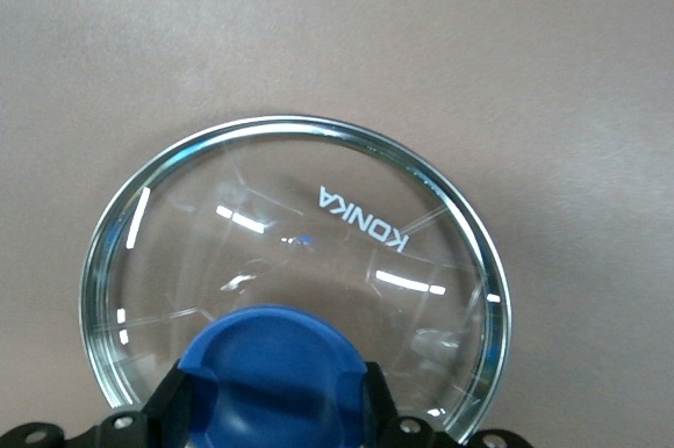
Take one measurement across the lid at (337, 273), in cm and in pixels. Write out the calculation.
Real size ≈ 16.7 cm
Endpoints: (90, 249), (507, 291)
Size in the image = √((507 − 90)² + (291 − 249)²) = 419 px
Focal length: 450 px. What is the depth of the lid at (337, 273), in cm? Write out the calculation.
Depth = focal length × real size ÷ size in the image = 450 × 16.7 ÷ 419 = 17.9 cm
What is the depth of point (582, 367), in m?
0.192
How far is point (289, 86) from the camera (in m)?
0.173
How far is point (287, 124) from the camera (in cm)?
17.2
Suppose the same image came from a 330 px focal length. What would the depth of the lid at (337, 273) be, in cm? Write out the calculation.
Depth = focal length × real size ÷ size in the image = 330 × 16.7 ÷ 419 = 13.2 cm
